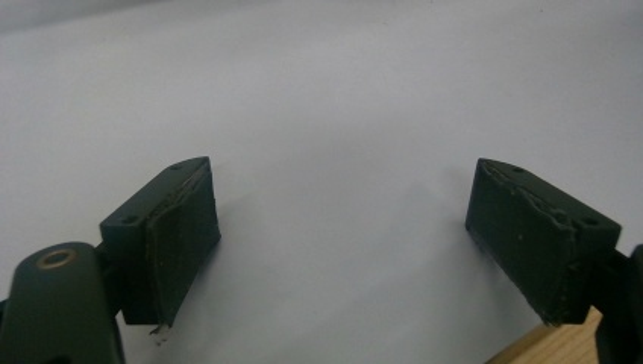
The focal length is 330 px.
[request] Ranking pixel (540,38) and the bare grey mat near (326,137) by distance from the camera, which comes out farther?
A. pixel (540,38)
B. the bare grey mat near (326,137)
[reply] A. pixel (540,38)
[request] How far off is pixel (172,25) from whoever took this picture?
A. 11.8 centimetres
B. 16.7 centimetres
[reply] B. 16.7 centimetres
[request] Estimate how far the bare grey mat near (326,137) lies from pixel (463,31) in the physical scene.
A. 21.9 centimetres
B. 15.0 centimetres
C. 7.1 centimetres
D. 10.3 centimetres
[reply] D. 10.3 centimetres
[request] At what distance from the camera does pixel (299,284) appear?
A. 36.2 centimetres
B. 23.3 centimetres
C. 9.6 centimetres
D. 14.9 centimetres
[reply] C. 9.6 centimetres
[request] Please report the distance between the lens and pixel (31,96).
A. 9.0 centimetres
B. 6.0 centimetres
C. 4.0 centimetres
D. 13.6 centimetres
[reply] D. 13.6 centimetres
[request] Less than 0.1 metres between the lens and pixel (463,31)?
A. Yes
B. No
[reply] B. No
